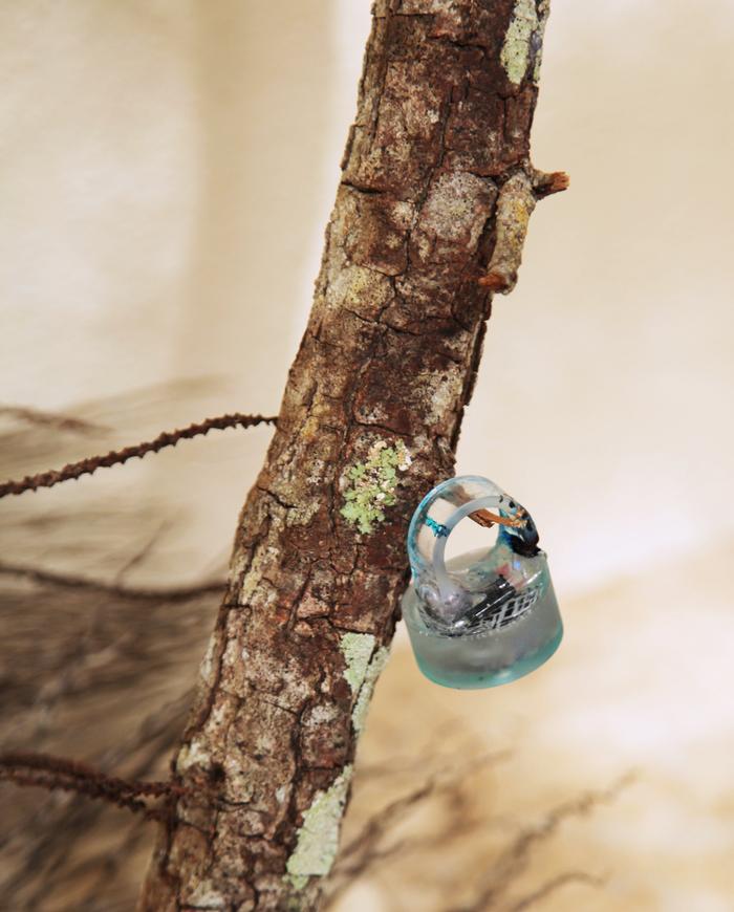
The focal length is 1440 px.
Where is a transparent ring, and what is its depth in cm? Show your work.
Pixel: (478, 590)
Opposite edges: (459, 477), (493, 685)
Size in the image = sqrt((493 - 459)^2 + (685 - 477)^2) = 211 px
Actual size ≈ 4.0 cm
Depth = focal length * actual size / size in the image = 1440 * 4.0 / 211 = 27.3 cm
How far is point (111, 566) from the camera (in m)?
0.39
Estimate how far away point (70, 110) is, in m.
0.37
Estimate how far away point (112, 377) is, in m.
0.40
